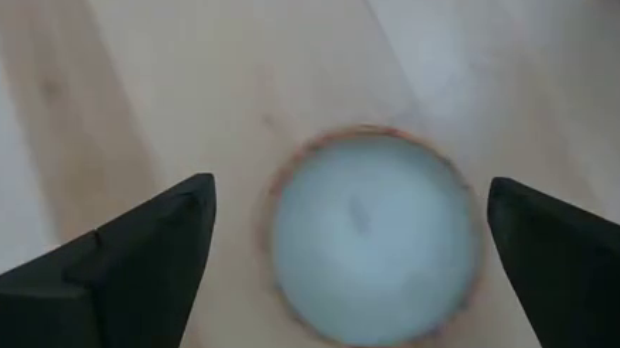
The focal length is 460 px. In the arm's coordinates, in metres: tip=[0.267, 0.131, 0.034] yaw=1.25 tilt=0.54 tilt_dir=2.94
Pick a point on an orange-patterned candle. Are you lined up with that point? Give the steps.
Orange-patterned candle: pixel (374, 235)
Where the gripper would land: (353, 195)
Offset right in the image ≈ 0.006 m
Offset up in the image ≈ -0.012 m
Image right, in the arm's axes = (cos(yaw), sin(yaw)) = (cos(1.25), sin(1.25)) = (0.315, 0.949)
Image up, in the arm's axes = (-sin(yaw), cos(yaw)) = (-0.949, 0.315)
Move = offset right * image right + offset up * image up = 0.006 * (0.315, 0.949) + (-0.012) * (-0.949, 0.315) = (0.013, 0.002) m
Target = tip + move = (0.267, 0.131) + (0.013, 0.002) = (0.280, 0.133) m
Length of the move = sqrt(0.013^2 + 0.002^2) = 0.013 m
Lined up (within 0.02 m)? 0.013 < 0.02, so yes
